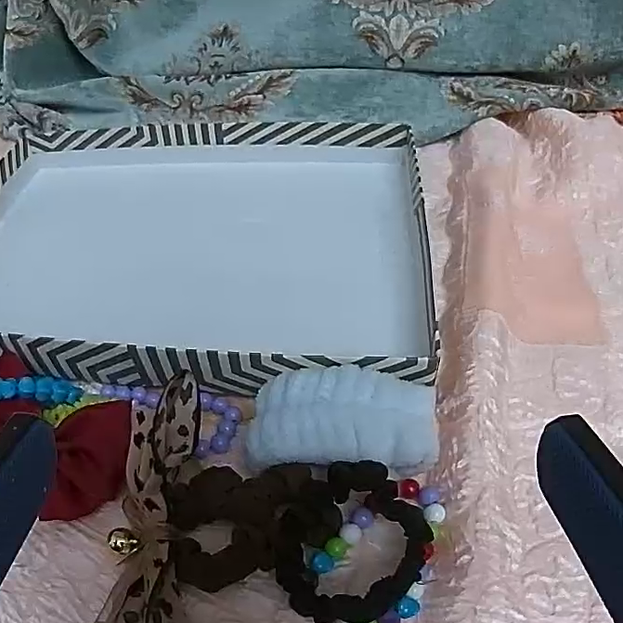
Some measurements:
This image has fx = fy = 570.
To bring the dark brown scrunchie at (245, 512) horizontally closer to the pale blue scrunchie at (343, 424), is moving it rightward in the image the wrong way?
No.

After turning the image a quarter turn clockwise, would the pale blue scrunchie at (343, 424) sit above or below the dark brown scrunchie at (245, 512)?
Below.

